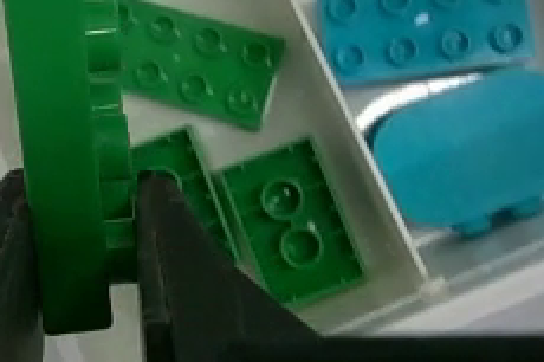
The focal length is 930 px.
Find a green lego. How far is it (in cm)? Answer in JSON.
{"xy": [188, 62], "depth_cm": 31.3}
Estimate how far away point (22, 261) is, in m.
0.111
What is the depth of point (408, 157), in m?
0.273
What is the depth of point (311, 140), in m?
0.285
